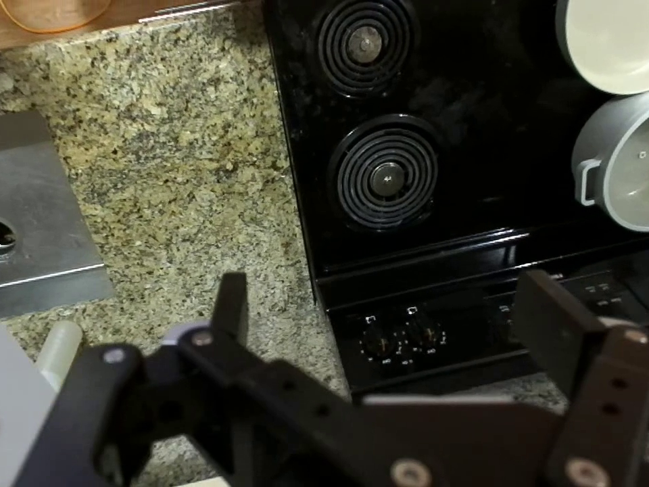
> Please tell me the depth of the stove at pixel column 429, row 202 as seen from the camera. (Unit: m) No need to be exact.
0.96 metres
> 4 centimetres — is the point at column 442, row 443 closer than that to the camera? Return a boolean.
false
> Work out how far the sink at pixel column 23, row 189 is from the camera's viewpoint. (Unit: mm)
1004 millimetres
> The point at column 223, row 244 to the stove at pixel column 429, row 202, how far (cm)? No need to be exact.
41 centimetres
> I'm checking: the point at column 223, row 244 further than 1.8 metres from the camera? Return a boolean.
false
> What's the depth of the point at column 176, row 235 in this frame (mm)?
949 millimetres
